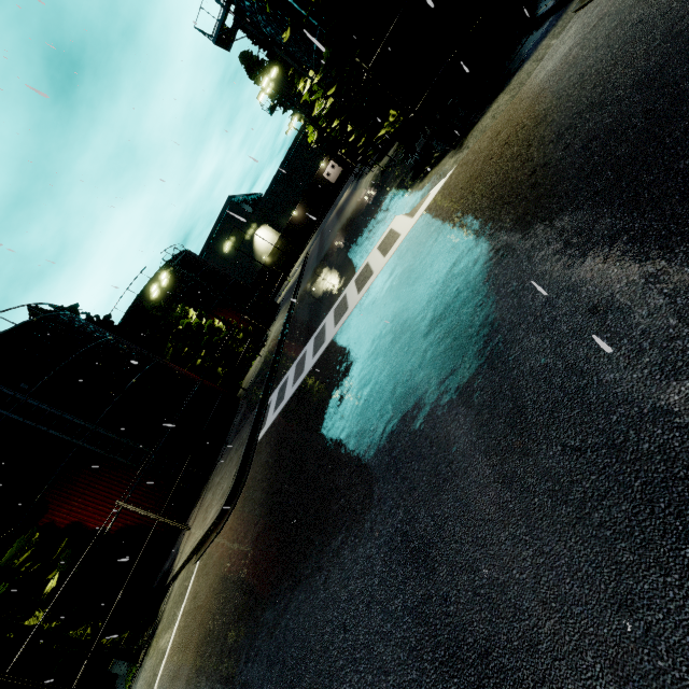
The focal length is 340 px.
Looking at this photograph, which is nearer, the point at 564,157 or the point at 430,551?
the point at 430,551

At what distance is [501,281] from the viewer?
15.3 feet

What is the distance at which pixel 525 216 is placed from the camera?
495cm

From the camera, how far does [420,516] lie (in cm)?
369

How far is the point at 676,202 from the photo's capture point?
299 centimetres

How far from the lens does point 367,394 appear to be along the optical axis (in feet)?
21.3

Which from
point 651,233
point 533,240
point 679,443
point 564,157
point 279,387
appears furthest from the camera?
point 279,387

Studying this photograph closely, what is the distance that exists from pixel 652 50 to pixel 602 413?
505 cm

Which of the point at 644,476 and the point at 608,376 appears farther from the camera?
the point at 608,376

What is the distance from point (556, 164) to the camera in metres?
4.98

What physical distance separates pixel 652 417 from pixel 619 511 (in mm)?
671

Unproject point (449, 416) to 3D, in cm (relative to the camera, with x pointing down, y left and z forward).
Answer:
(86, -126, 413)

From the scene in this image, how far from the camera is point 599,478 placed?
7.88ft

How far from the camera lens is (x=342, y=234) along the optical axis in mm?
24156

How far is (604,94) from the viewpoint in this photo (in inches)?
191

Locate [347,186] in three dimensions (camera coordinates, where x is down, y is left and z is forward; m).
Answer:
(-25.85, -0.44, 56.47)

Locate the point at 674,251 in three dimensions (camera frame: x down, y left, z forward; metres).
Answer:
(-0.75, -2.67, 2.78)

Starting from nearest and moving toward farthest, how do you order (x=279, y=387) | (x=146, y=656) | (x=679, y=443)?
(x=679, y=443) → (x=146, y=656) → (x=279, y=387)

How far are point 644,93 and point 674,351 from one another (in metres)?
3.72

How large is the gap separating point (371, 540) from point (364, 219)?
684 inches

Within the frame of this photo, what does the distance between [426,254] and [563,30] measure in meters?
5.66

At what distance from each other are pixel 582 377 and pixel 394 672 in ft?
9.90

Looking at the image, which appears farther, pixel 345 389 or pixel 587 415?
pixel 345 389
